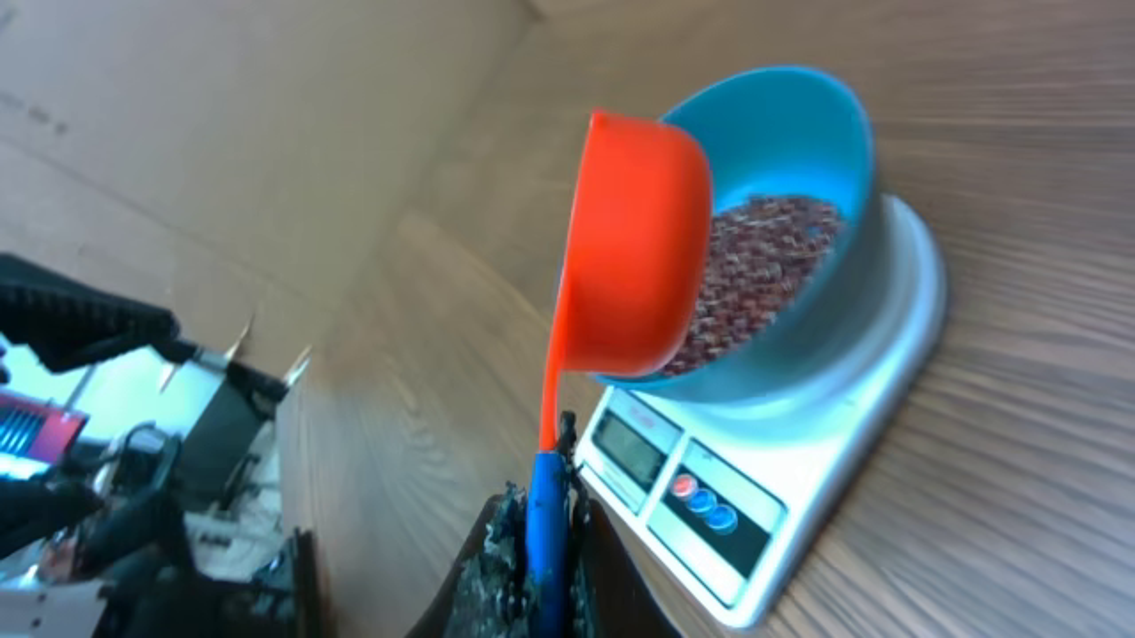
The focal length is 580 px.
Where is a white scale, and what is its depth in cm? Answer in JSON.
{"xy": [722, 475], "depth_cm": 28.6}
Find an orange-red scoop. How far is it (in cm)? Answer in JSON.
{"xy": [648, 264], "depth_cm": 12.7}
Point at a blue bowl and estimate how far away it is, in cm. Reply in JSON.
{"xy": [777, 124], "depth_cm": 29.0}
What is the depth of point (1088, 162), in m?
0.253
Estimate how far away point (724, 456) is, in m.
0.288
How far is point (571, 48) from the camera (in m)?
0.786
